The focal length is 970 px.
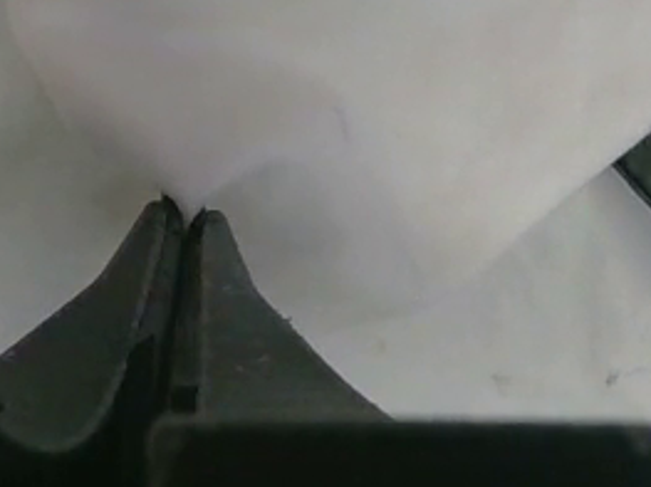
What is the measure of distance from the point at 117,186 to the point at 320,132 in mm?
42

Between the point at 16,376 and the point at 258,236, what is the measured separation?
12.3 cm

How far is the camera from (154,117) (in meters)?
0.180

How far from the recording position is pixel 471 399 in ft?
0.867

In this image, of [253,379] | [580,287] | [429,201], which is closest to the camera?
[253,379]

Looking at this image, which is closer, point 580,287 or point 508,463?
point 508,463

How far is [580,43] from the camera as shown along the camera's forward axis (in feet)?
0.653

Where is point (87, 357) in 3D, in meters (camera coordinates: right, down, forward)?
(-0.021, 0.010, 0.088)

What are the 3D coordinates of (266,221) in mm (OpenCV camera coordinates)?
(-12, -5, 201)

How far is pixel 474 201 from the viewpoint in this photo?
20.2 centimetres

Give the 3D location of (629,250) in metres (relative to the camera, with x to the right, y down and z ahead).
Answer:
(0.078, 0.001, 0.262)

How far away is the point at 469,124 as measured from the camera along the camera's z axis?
199 mm

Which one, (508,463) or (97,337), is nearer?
(508,463)

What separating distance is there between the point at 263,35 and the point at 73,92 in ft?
0.123

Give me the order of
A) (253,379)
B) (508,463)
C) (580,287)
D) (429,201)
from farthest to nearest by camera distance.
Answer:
(580,287) > (429,201) > (253,379) > (508,463)

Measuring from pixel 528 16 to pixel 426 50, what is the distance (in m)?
0.022

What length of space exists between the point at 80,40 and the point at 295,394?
0.109 m

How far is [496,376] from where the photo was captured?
0.264 m

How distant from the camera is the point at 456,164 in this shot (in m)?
0.201

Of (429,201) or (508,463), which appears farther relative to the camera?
(429,201)

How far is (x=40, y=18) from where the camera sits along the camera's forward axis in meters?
0.165

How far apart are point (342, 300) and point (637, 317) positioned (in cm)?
9.4

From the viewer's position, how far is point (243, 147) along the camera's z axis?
186 mm
